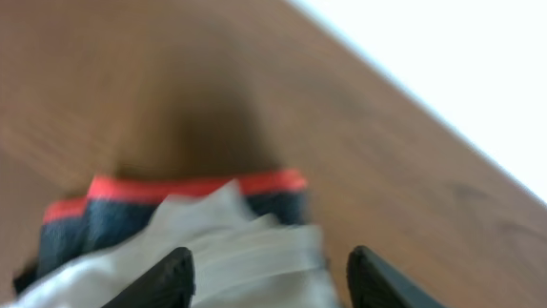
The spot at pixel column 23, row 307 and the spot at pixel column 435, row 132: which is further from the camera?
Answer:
That would be the spot at pixel column 435, row 132.
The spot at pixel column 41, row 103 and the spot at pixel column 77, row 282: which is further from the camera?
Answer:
That would be the spot at pixel column 41, row 103.
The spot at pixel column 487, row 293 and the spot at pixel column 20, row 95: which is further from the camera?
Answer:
That would be the spot at pixel column 487, row 293.
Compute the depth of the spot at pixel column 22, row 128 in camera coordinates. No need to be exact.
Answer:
It's about 24 centimeters away.
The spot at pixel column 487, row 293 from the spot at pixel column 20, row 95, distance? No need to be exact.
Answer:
That's roughly 53 centimeters.
